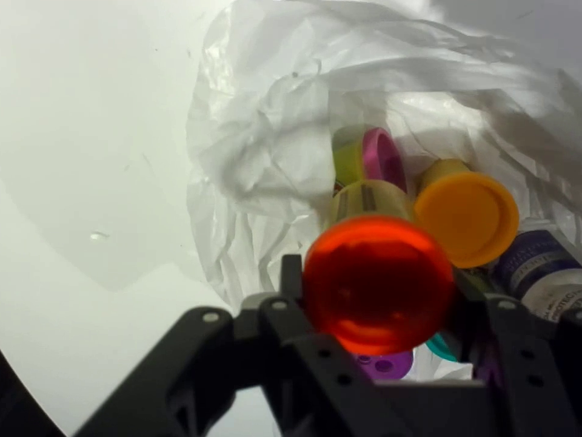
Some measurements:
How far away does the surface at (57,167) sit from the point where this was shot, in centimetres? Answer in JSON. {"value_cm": 33.3}
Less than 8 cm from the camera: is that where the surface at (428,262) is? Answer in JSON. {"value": false}
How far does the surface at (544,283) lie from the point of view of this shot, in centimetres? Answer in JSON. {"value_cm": 22.7}
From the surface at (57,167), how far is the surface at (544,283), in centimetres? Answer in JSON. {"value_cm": 32.9}
